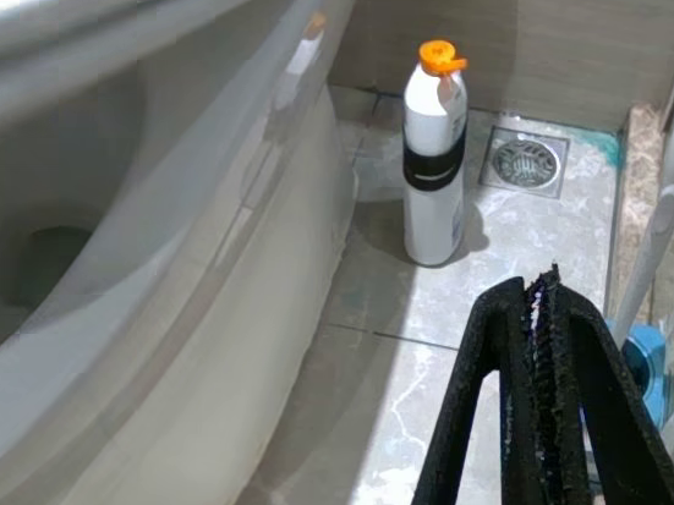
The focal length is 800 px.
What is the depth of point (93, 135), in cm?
58.7
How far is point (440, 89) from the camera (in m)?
0.697
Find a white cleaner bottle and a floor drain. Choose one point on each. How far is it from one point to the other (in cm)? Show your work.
White cleaner bottle: at (434, 153), depth ≈ 75.1 cm
Floor drain: at (529, 162), depth ≈ 99.2 cm
Offset in the image plane ≈ 12.3 cm
Depth offset = 99.2 − 75.1 = 24.1 cm
Distance = √(offset in the image plane² + depth offset²) = √(12.3² + 24.1²) = 27.1 cm
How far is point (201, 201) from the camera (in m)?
0.425
